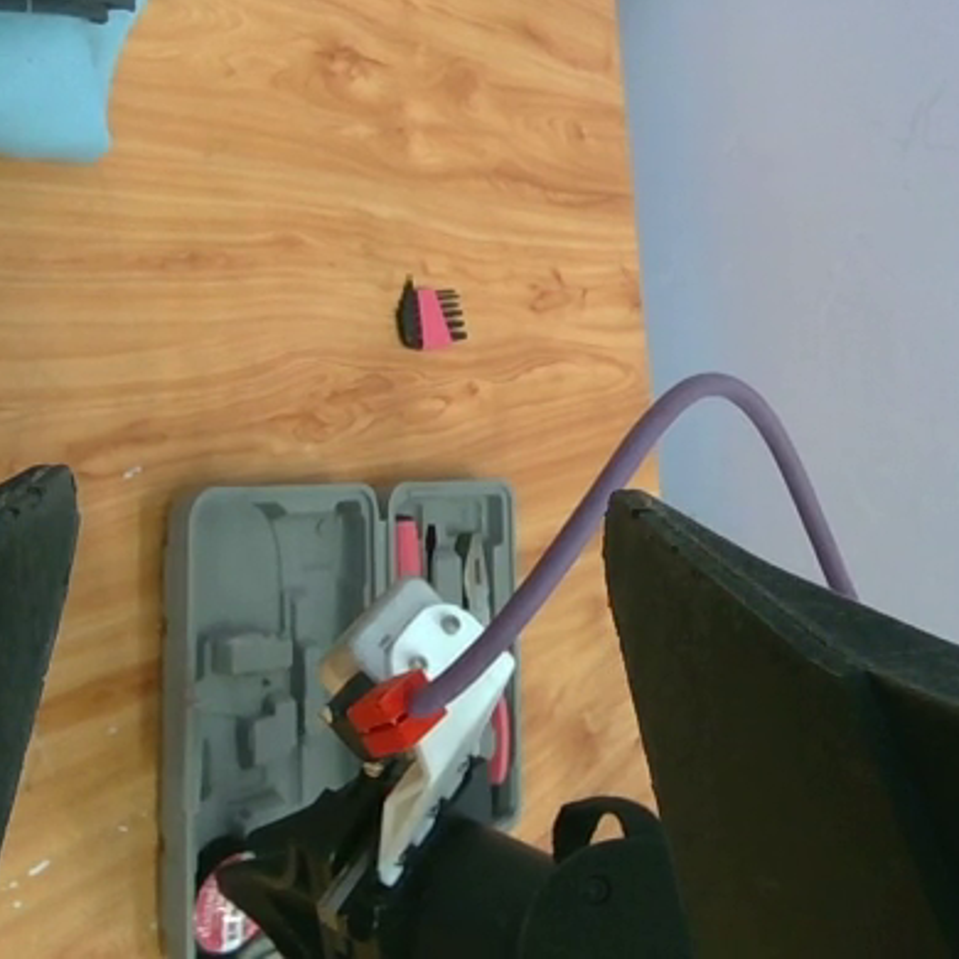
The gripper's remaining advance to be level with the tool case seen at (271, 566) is 136 mm.
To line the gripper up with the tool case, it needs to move 34 mm left.
